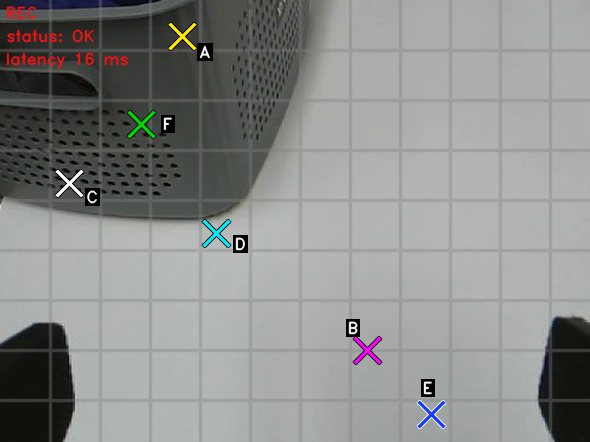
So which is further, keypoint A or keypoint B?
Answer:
That would be keypoint B.
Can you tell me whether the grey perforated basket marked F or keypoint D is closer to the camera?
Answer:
The grey perforated basket marked F.
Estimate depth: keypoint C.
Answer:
The camera is 44.2 cm from keypoint C.
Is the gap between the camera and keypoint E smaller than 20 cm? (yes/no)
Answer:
No
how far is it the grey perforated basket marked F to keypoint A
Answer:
Around 7.4 cm, point to point.
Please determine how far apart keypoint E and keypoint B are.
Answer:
Roughly 5.5 cm in a straight line.
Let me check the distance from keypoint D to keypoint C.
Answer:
Around 11.2 cm, point to point.
